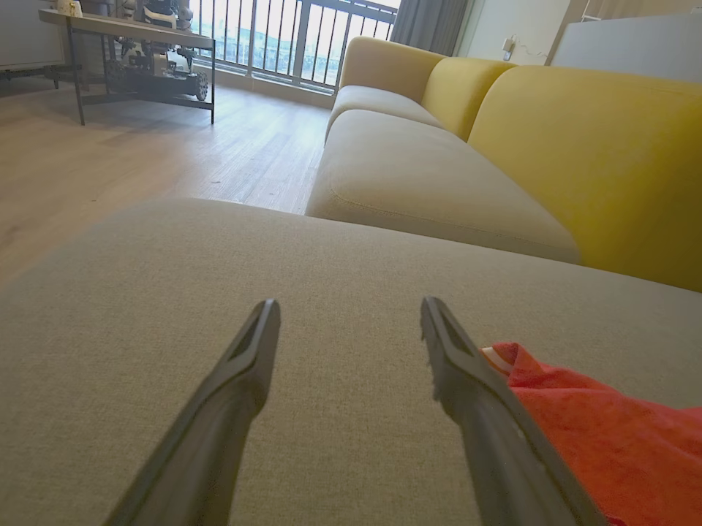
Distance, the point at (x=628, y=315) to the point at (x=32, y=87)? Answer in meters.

3.068 meters.

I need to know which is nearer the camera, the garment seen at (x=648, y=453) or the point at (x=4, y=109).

The garment seen at (x=648, y=453).

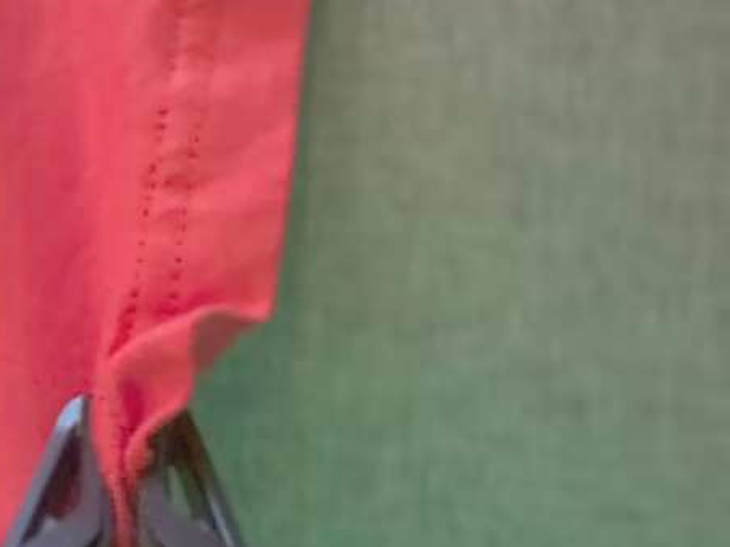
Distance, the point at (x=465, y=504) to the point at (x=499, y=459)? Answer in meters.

0.009 meters.

